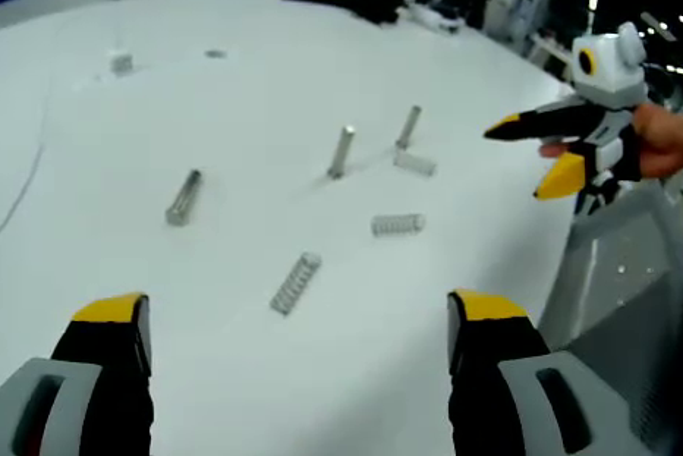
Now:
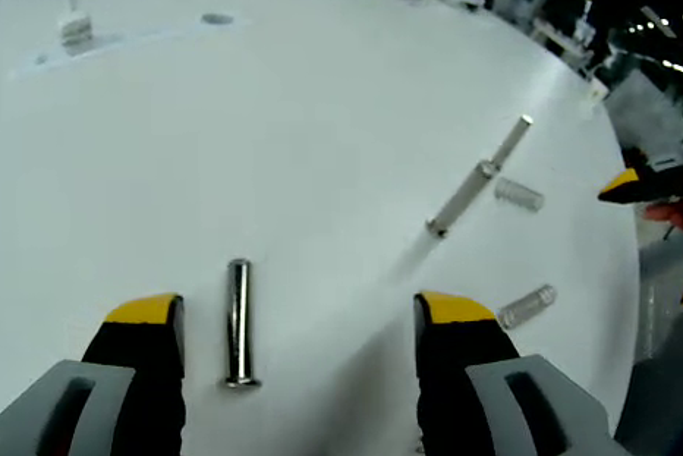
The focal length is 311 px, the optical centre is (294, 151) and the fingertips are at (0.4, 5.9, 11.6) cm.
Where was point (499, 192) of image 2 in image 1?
[398, 163]
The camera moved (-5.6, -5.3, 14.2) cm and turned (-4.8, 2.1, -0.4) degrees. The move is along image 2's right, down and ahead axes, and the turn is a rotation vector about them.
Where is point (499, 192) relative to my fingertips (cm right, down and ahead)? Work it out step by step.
In image 1: (398, 163)
Lens distortion: too large to triangulate
Estimated depth ≈ 21.6 cm
Right of the camera ≈ 17.0 cm
Down from the camera ≈ 3.4 cm
Offset = (right, down, depth) - fingertips = (17.0, 3.4, 21.6) - (0.4, 5.9, 11.6) = (16.6, -2.5, 10.0) cm
Is that point where the fingertips would close? no
